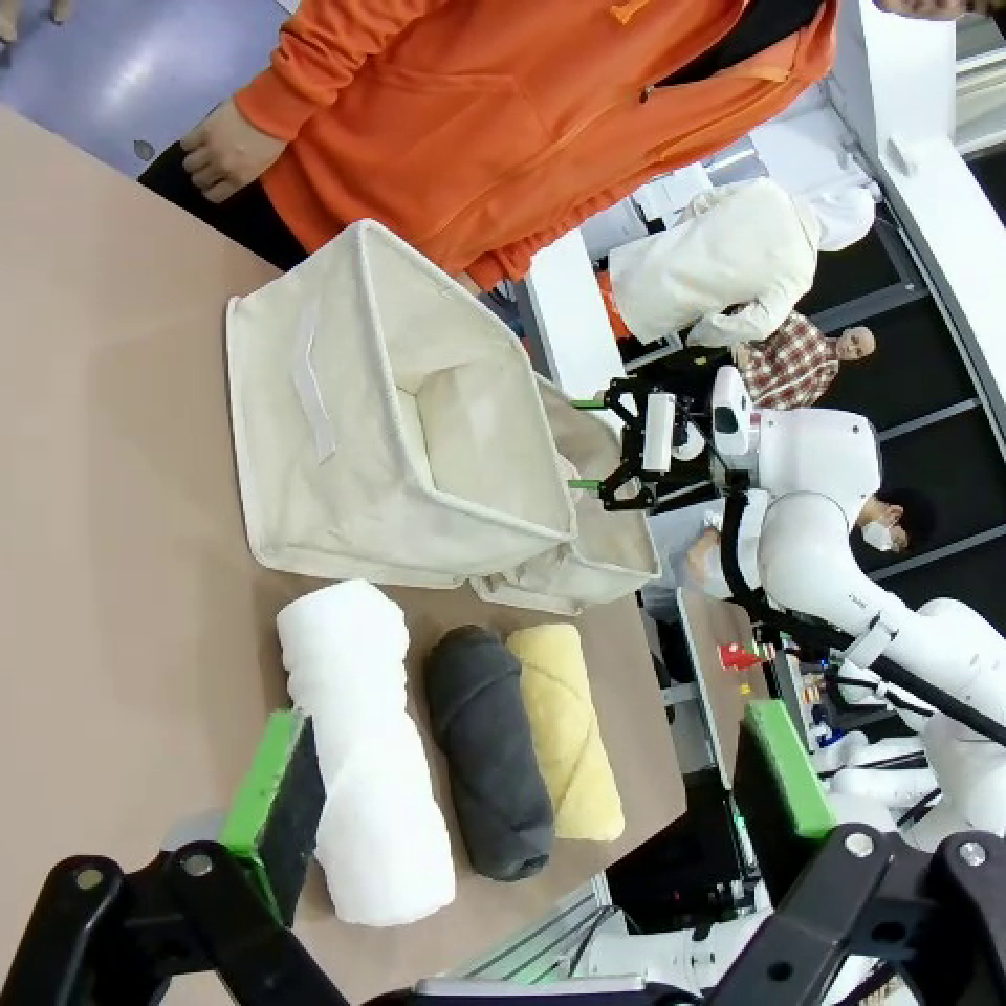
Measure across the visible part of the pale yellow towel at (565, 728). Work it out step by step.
True size ≈ 22.1 cm
Edges: (541, 626), (593, 842)
Size in pixels = √((593 - 541)² + (842 - 626)²) = 222 px
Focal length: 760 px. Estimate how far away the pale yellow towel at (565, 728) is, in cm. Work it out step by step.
Distance = focal length · true size / size in pixels = 760 · 22.1 / 222 = 75.7 cm
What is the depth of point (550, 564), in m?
0.75
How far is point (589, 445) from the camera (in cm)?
98.6
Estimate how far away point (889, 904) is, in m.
0.09
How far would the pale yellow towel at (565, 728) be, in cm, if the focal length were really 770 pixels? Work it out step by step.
Distance = focal length · true size / size in pixels = 770 · 22.1 / 222 = 76.7 cm
